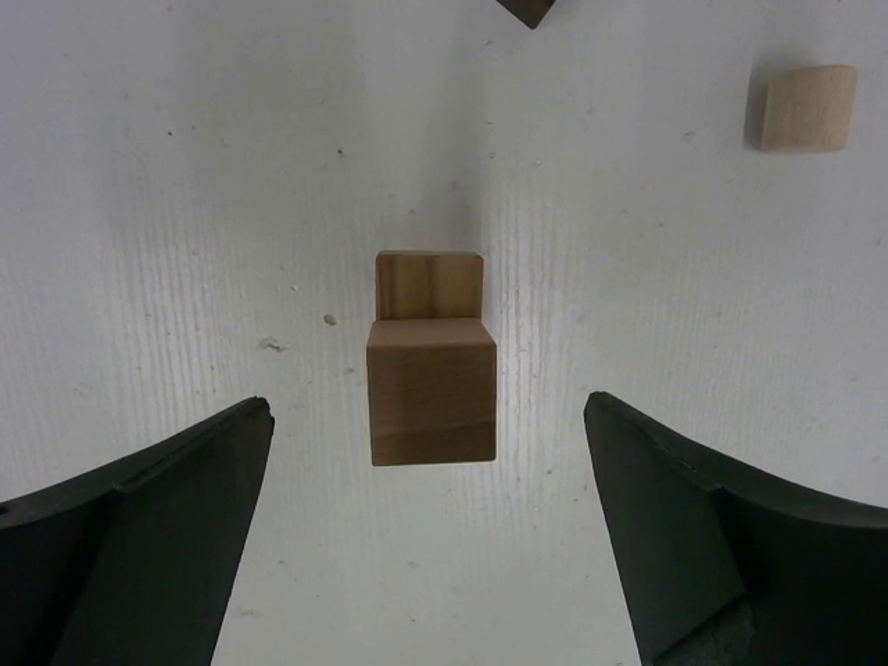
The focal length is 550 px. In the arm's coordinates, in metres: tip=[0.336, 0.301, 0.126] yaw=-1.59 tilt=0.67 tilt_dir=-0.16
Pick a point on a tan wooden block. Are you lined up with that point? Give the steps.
Tan wooden block: pixel (809, 107)
Where the gripper would land if lowered vertically: (427, 407)
Offset right in the image ≈ 0.153 m
Offset up in the image ≈ 0.090 m
Image right, in the arm's axes = (cos(yaw), sin(yaw)) = (cos(-1.59), sin(-1.59)) = (-0.019, -1.000)
Image up, in the arm's axes = (-sin(yaw), cos(yaw)) = (1.000, -0.019)
Move = offset right · image right + offset up · image up = 0.153 · (-0.019, -1.000) + 0.090 · (1.000, -0.019) = (0.087, -0.155) m
Goal = tip + move = (0.336, 0.301) + (0.087, -0.155) = (0.423, 0.146) m
Length of the move = √(0.087² + (-0.155)²) = 0.178 m
Lined up (within 0.02 m)? 0.178 ≥ 0.02, so no
